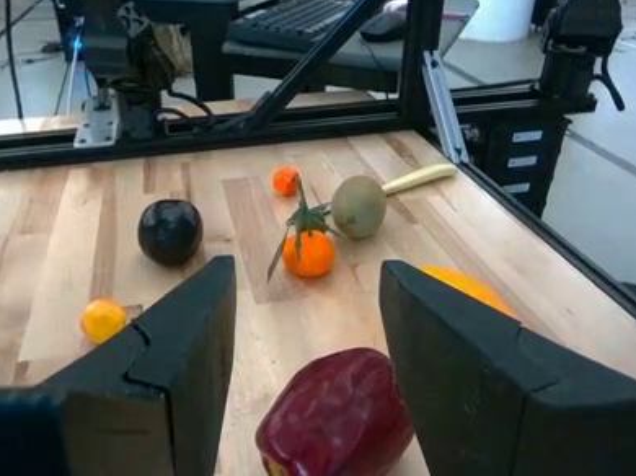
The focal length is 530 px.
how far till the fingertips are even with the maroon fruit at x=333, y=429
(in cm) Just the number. 10.5
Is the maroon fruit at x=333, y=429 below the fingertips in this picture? yes
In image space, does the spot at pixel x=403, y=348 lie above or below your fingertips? below
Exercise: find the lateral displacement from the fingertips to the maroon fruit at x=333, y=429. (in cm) right by 2.5
